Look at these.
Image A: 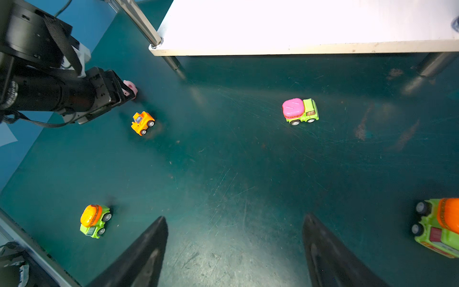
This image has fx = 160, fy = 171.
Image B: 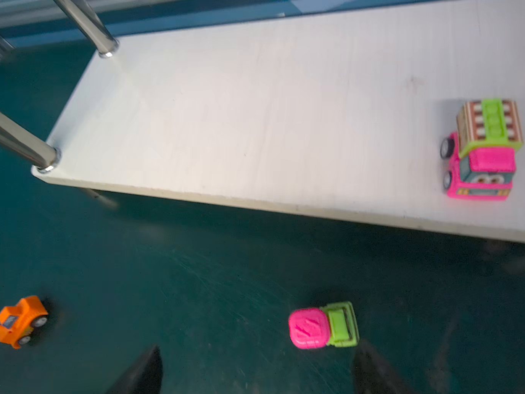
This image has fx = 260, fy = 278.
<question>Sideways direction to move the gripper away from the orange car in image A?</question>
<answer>right</answer>
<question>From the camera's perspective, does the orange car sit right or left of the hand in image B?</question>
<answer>left</answer>
